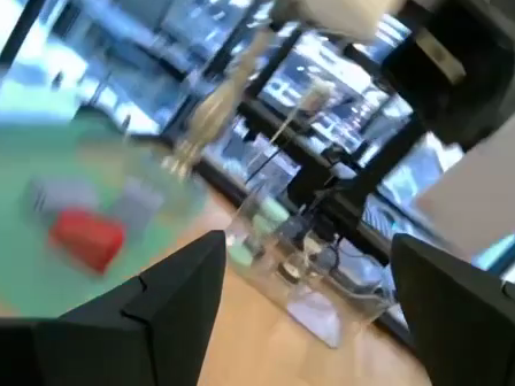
How much does the wrist need to advance for the fingertips to be even with the red block at 85,236? Give it in inches.
Approximately 7.4 in

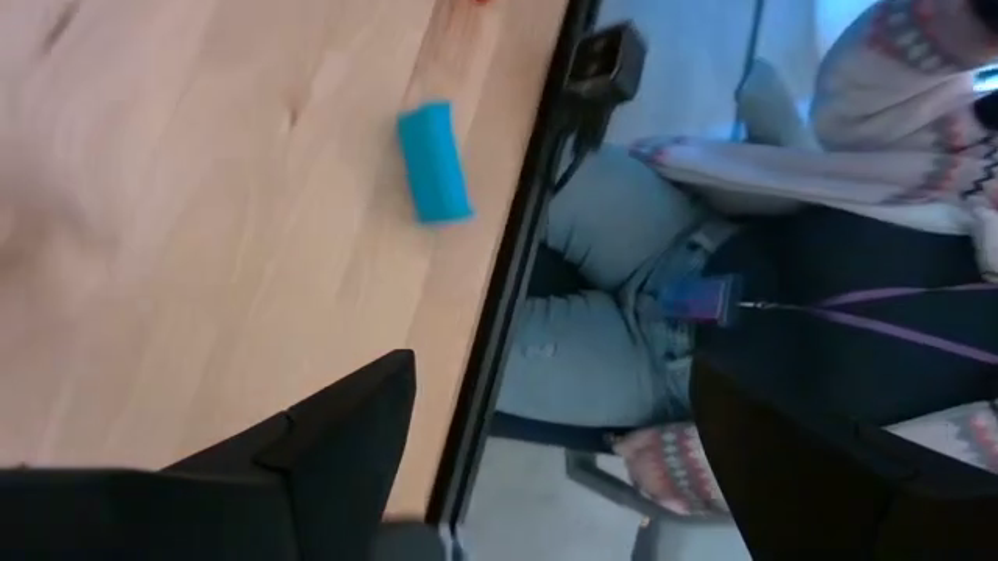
How much does the wrist need to advance for the fingertips to be even with the teal bar at 432,161? Give it in inches.
Approximately 6.9 in

